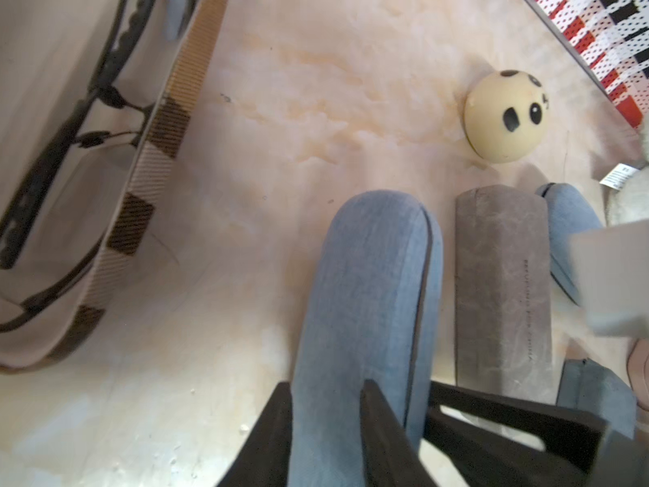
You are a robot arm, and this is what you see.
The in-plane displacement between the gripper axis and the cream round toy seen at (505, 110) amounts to 5 inches right and 3 inches up.
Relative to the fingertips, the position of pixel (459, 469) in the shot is lower.
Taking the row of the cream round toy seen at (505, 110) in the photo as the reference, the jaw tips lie below it.
